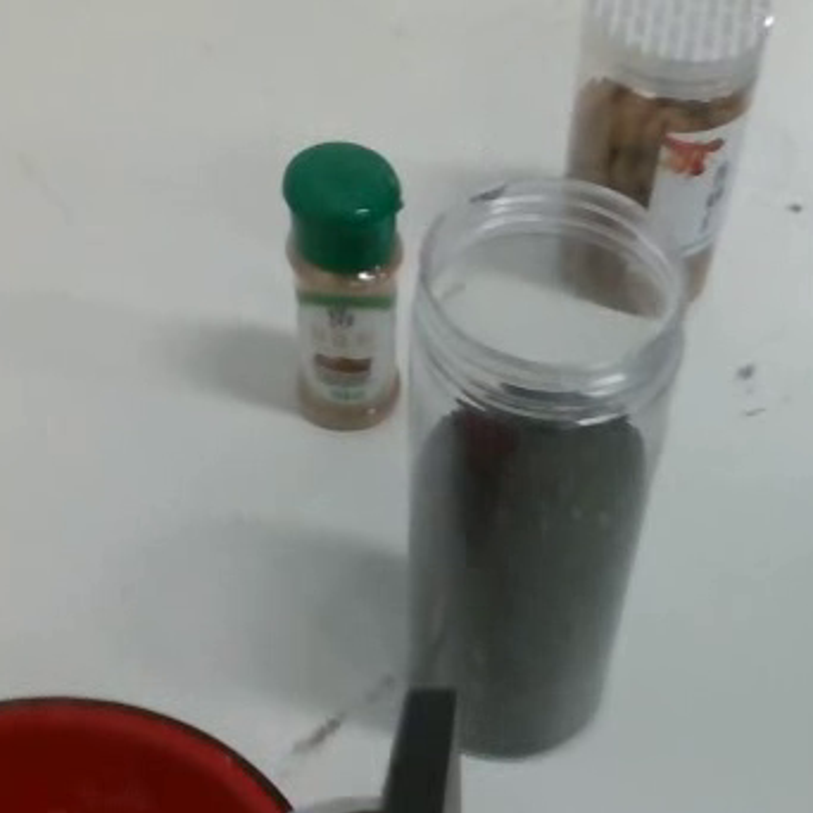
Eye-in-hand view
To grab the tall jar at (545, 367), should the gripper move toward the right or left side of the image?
right
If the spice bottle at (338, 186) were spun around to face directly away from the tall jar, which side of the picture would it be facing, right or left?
left
